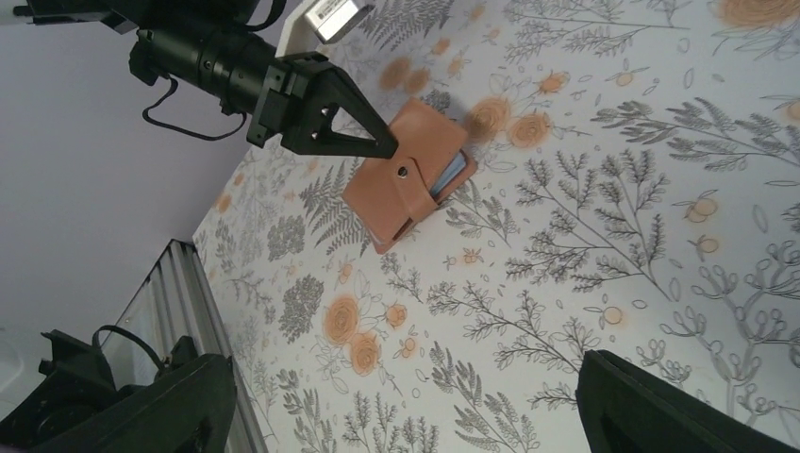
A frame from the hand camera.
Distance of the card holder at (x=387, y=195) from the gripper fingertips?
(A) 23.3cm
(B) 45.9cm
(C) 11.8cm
(A) 23.3cm
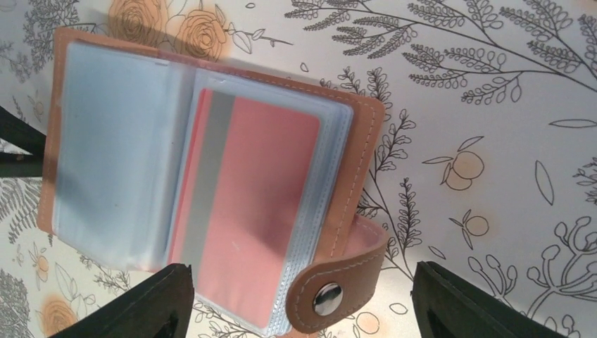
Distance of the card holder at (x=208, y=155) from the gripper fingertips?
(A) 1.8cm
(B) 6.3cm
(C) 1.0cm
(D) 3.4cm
(B) 6.3cm
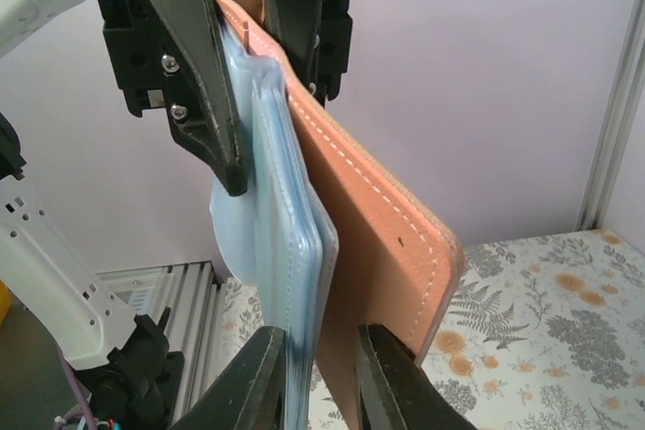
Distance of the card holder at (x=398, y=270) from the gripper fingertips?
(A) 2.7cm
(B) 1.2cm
(A) 2.7cm
